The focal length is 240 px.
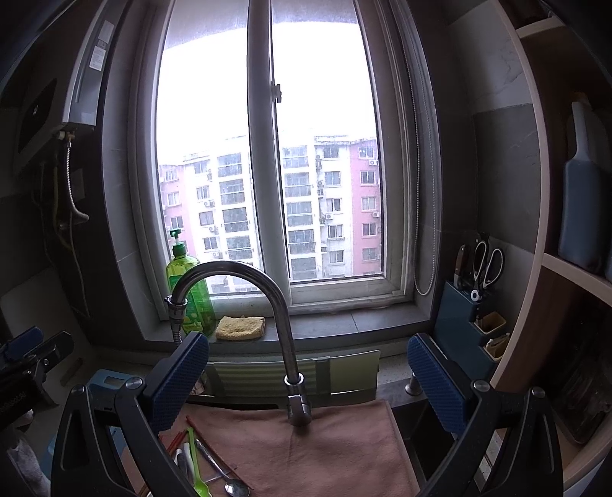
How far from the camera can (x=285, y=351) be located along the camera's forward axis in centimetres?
37.1

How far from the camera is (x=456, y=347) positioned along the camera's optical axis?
0.441m

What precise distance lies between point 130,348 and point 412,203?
3.039 feet

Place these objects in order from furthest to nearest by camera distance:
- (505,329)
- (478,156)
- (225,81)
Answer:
(225,81) → (478,156) → (505,329)

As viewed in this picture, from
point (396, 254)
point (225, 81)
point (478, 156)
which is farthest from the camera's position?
point (396, 254)

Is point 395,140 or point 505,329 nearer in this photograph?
point 505,329

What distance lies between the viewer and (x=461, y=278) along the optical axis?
450mm

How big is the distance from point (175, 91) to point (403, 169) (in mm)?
697

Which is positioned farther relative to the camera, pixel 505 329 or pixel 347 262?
pixel 347 262

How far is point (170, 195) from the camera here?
1.840ft

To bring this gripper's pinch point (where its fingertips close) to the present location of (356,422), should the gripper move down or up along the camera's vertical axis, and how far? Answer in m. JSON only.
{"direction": "down", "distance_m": 0.255}

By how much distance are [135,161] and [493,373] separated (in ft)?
3.241

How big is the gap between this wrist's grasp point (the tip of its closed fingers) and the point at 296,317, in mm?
533

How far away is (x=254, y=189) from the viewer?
556 millimetres

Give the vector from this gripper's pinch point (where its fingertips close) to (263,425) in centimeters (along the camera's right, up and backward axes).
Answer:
(-8.5, -26.8, -23.9)

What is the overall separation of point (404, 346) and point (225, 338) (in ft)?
1.536

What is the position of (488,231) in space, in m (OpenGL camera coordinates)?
(0.431, 0.080, -0.438)

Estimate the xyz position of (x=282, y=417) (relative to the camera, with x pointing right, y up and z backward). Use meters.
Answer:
(-0.050, -0.295, -0.390)

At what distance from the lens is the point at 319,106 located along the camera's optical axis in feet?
1.753

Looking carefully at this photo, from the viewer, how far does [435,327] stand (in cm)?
54.9

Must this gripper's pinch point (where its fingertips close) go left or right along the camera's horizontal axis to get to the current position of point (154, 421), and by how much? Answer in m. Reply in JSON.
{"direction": "left", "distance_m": 0.055}

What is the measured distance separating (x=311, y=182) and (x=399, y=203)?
0.255 metres

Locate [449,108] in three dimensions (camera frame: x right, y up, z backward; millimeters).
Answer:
(332, 369, -386)

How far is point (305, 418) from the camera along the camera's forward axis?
35.3 centimetres

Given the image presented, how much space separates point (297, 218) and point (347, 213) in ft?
0.465

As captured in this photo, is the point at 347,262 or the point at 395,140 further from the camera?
the point at 347,262

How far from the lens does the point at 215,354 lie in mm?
553
